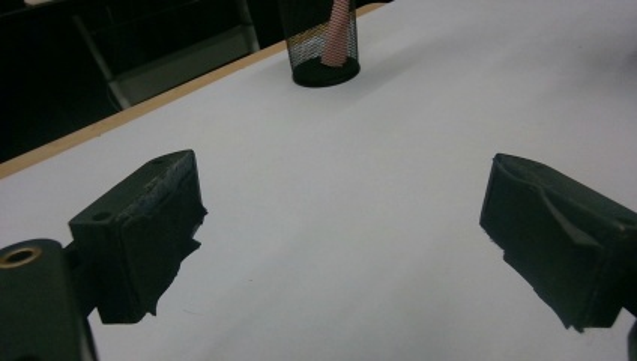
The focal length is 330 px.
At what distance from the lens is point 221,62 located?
180.7 centimetres

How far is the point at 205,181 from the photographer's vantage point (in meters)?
0.268

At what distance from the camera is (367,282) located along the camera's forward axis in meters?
0.174

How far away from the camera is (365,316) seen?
0.523ft

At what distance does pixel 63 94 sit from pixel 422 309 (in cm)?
166.0

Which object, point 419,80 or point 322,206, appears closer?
point 322,206

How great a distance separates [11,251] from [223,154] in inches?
9.30

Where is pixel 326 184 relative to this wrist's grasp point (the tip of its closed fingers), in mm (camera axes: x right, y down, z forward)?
(1, 7, 133)

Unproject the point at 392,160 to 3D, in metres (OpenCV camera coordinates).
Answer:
(0.057, -0.016, 0.251)

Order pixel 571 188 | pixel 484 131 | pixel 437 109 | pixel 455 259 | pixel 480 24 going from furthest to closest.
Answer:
pixel 480 24 → pixel 437 109 → pixel 484 131 → pixel 455 259 → pixel 571 188

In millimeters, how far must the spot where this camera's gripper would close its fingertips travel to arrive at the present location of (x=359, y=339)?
91

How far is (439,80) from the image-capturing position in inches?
13.46

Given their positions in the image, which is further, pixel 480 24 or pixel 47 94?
pixel 47 94

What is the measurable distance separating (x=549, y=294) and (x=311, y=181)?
0.610 feet

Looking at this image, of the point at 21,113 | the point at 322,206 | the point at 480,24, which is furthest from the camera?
the point at 21,113

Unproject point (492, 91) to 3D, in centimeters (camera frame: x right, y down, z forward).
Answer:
(16.5, -8.5, 30.9)

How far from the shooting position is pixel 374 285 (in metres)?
0.172

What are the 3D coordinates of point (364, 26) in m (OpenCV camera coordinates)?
(0.074, -0.252, 0.530)

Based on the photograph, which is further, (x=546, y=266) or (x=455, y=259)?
(x=455, y=259)

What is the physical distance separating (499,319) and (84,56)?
5.549 feet

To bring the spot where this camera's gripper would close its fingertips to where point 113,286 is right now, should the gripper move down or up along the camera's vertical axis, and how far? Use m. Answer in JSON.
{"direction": "down", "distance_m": 0.027}

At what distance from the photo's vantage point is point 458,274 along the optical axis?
0.555 ft

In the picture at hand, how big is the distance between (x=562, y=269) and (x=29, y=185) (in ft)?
1.318

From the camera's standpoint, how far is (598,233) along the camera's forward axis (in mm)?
60

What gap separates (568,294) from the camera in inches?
2.61

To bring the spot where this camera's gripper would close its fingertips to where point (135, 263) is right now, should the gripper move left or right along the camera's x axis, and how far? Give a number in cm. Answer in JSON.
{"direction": "left", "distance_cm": 4.4}

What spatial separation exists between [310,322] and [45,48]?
161.2cm
